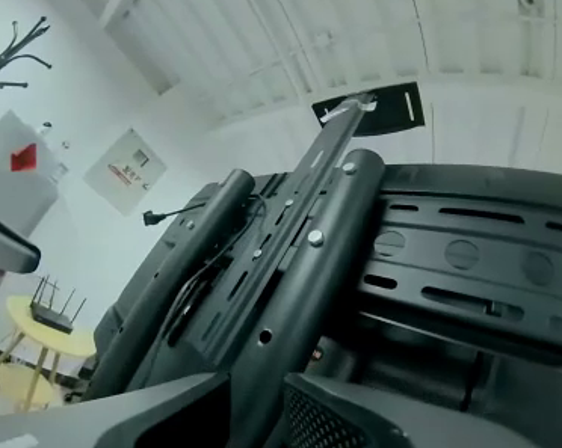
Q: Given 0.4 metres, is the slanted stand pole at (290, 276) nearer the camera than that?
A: yes
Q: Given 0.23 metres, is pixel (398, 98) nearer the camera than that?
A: no
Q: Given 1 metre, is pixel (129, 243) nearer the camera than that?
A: no
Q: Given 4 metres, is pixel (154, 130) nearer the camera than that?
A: yes
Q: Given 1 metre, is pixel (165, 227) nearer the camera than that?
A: no
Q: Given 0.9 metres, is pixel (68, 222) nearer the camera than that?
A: no
